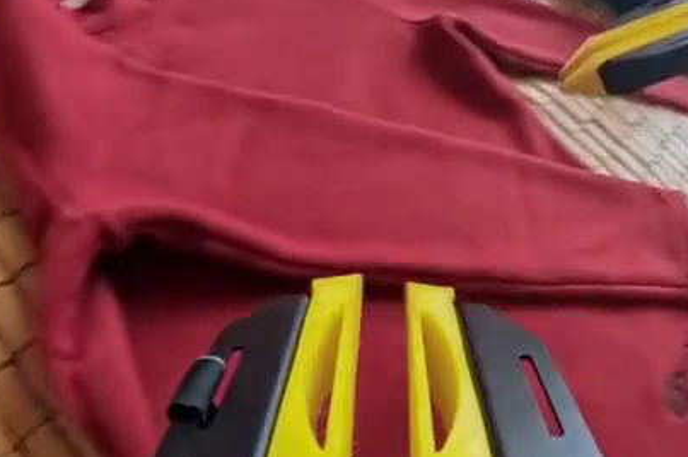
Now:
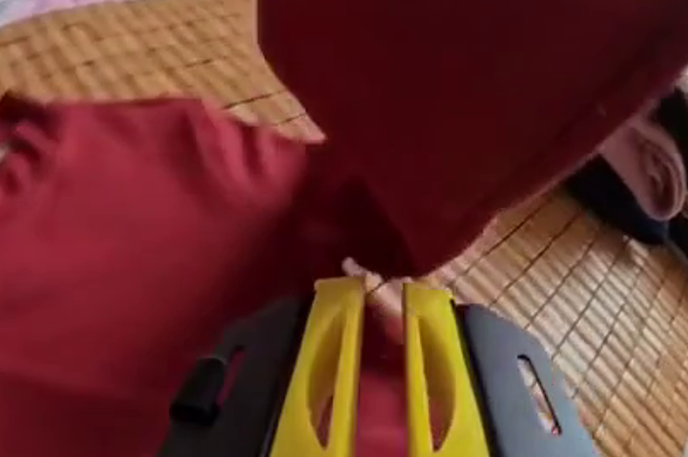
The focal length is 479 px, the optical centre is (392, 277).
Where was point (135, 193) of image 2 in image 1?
out of view
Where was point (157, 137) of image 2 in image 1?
out of view
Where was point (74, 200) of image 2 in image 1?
out of view
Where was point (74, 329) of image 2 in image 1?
[223, 75]
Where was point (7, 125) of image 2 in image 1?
out of view
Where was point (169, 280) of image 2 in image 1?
[300, 44]
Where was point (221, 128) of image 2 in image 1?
out of view
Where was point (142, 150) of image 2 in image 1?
out of view
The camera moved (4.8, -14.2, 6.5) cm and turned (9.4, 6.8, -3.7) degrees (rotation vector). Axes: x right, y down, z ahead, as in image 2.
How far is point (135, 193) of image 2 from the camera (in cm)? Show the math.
In image 1: out of view, so can't triangulate
Estimated depth ≈ 34.6 cm
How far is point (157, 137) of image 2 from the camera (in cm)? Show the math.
In image 1: out of view, so can't triangulate
Estimated depth ≈ 38.0 cm
